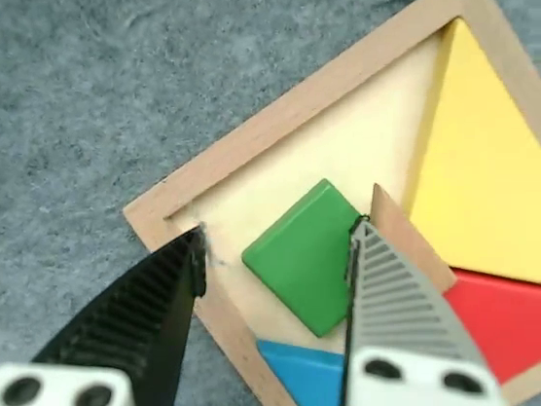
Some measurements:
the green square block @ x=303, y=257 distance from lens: 132 millimeters
